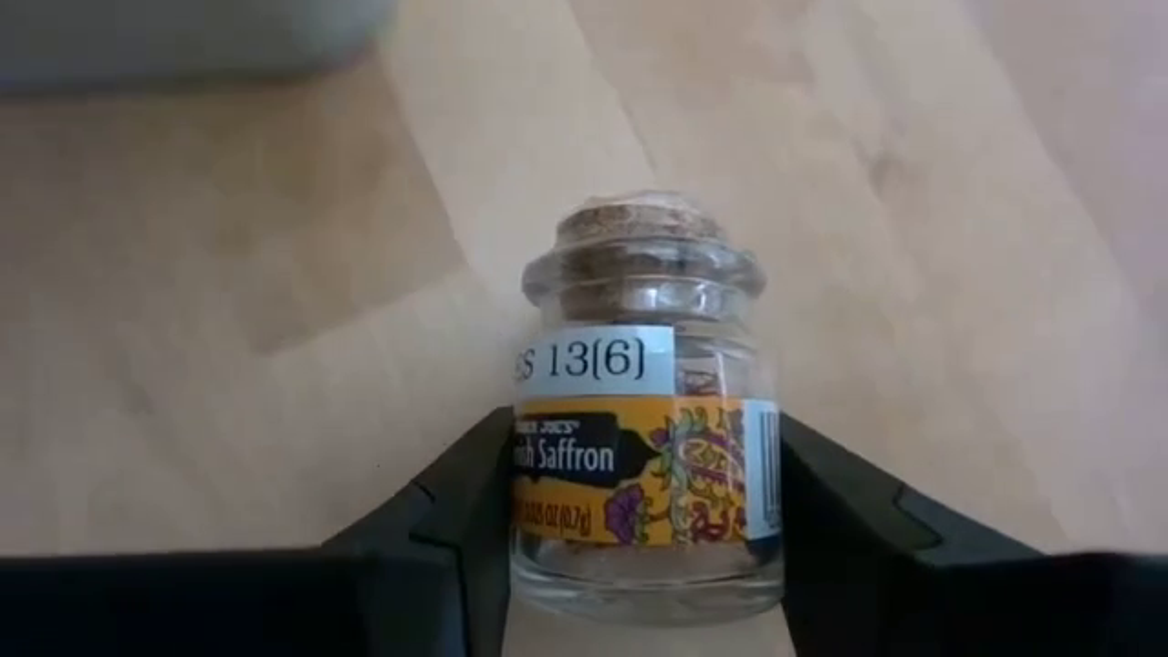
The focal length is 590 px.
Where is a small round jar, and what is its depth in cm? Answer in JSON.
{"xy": [646, 539], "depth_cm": 7.2}
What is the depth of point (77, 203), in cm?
12.1
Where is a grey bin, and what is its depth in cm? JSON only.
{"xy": [75, 42], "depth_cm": 12.7}
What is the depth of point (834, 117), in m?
0.140
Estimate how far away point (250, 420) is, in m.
0.117
